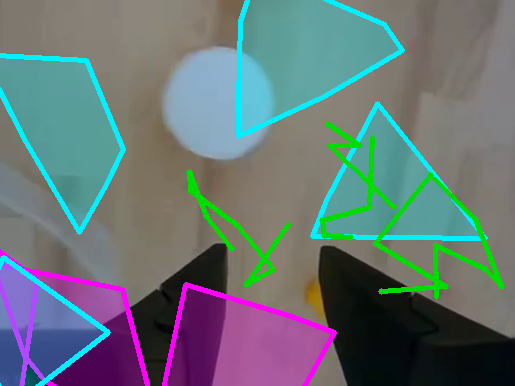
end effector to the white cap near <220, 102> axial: 5.8 cm
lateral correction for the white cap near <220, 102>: 2.1 cm to the left
